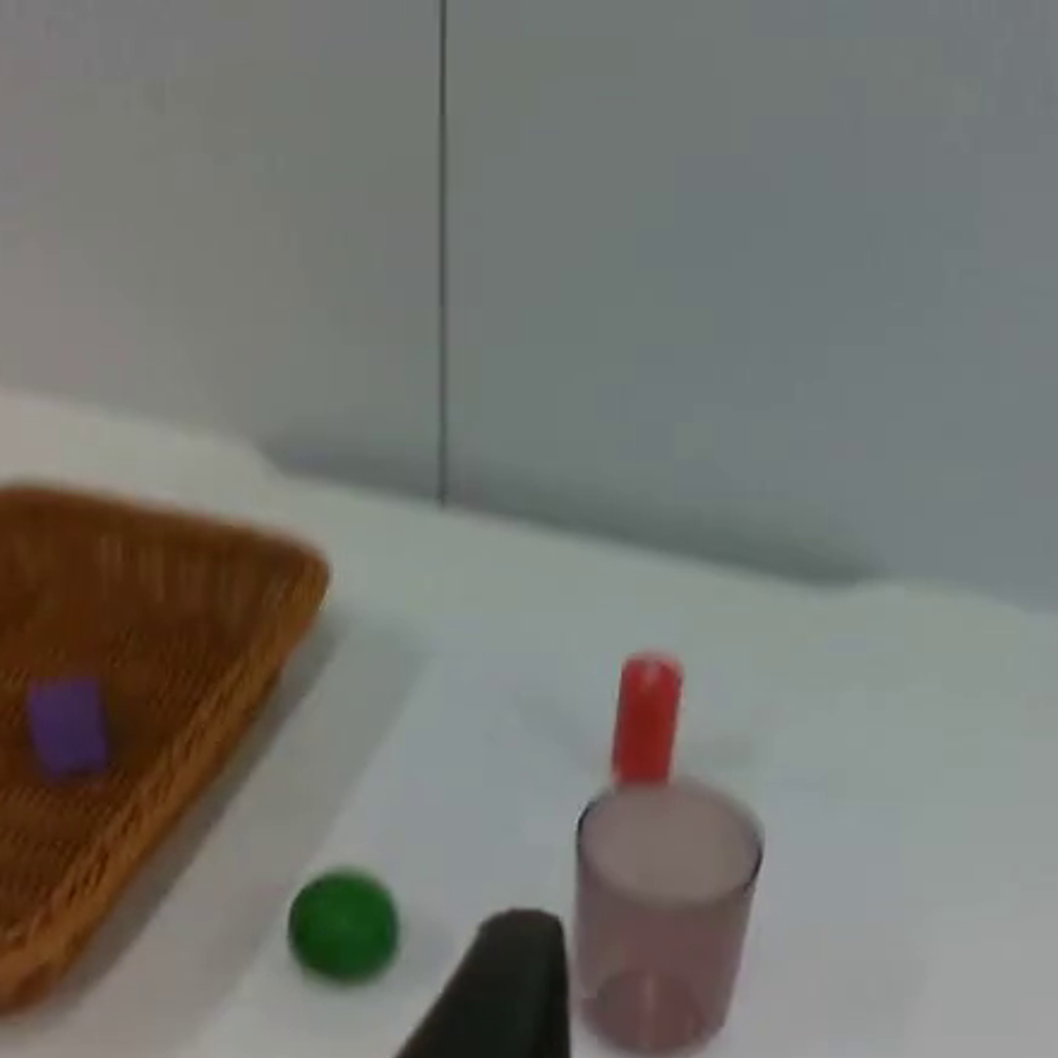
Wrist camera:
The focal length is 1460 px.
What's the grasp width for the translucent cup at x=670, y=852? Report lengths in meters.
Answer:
roughly 0.063 meters
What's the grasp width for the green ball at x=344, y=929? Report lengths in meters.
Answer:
roughly 0.042 meters
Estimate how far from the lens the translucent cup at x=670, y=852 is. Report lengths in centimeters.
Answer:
roughly 57.1 centimeters
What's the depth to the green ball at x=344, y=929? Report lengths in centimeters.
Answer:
roughly 57.0 centimeters
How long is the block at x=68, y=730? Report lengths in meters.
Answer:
roughly 0.046 meters
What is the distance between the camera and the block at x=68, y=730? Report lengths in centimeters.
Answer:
roughly 66.0 centimeters
